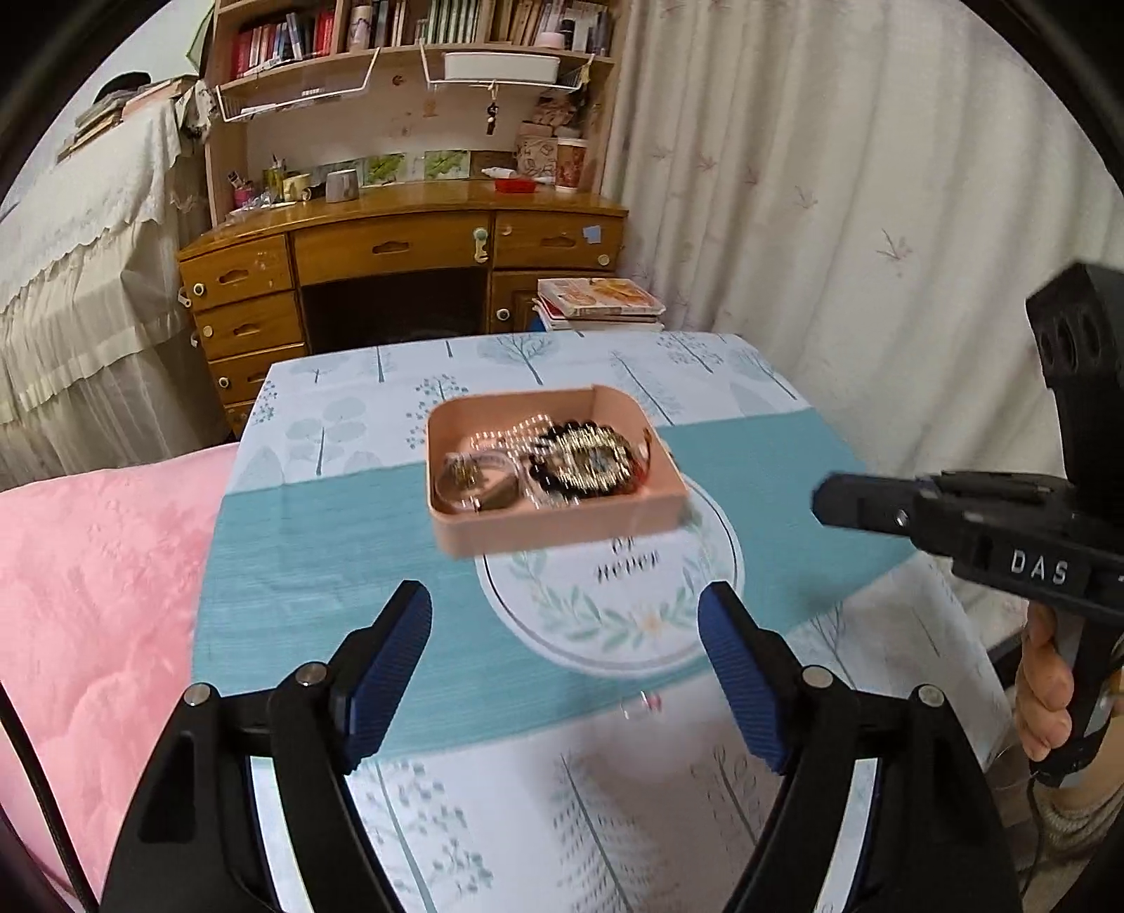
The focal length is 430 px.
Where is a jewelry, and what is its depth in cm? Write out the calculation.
Pixel: (462, 486)
Edges: (435, 481), (520, 481)
Apparent size = 520 - 435 = 85 px
Actual size: about 6.4 cm
Distance = focal length * actual size / apparent size = 430 * 6.4 / 85 = 32.4 cm
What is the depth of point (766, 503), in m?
0.361
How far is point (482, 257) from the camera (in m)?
0.954
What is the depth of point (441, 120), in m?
1.021
